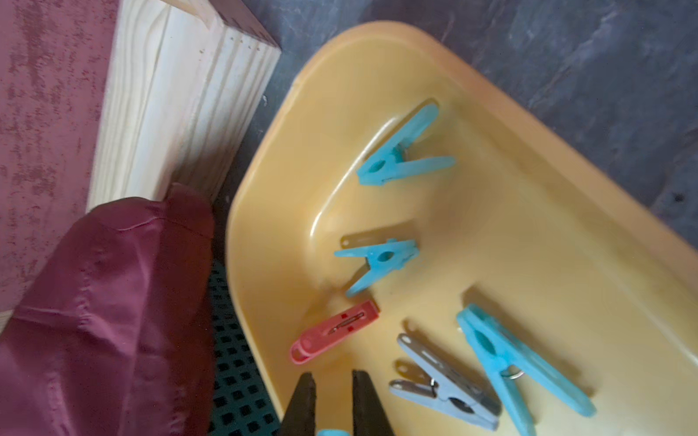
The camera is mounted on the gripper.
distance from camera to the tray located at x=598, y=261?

12.3 centimetres

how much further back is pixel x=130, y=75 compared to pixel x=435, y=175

21.5 centimetres

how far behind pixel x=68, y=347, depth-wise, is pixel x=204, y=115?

7.1 centimetres

